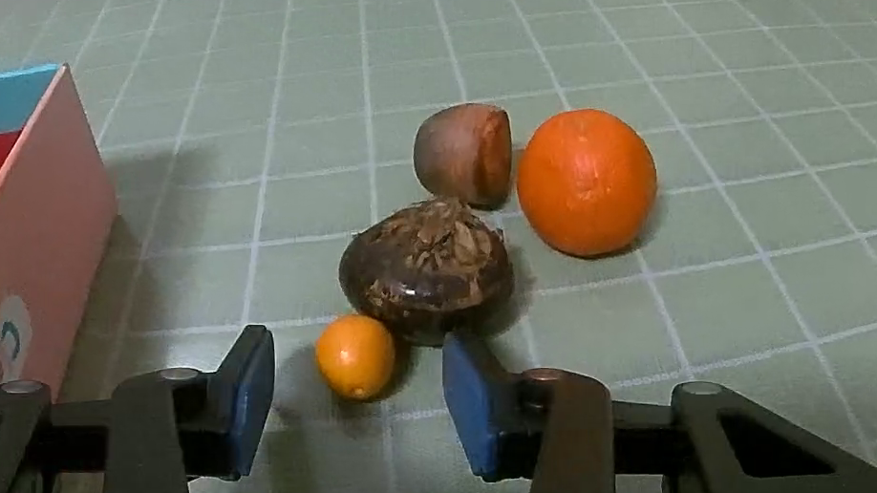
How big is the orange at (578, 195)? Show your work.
Real size ≈ 3.8 cm
Edge pixels: (553, 246), (617, 118)
Size in pixels = √((617 − 553)² + (246 − 118)²) = 143 px
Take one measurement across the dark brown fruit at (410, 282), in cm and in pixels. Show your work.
Real size ≈ 3.9 cm
Edge pixels: (357, 309), (502, 237)
Size in pixels = √((502 − 357)² + (309 − 237)²) = 162 px
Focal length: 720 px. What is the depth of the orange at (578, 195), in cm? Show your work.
Distance = focal length × real size / size in pixels = 720 × 3.8 / 143 = 19.1 cm
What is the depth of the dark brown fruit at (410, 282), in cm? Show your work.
Distance = focal length × real size / size in pixels = 720 × 3.9 / 162 = 17.3 cm
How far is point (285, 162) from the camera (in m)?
0.249
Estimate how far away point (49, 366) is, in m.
0.169
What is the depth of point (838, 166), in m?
0.202
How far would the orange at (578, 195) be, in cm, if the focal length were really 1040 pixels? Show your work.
Distance = focal length × real size / size in pixels = 1040 × 3.8 / 143 = 27.6 cm
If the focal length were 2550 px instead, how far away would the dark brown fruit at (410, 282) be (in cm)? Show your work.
Distance = focal length × real size / size in pixels = 2550 × 3.9 / 162 = 61.4 cm
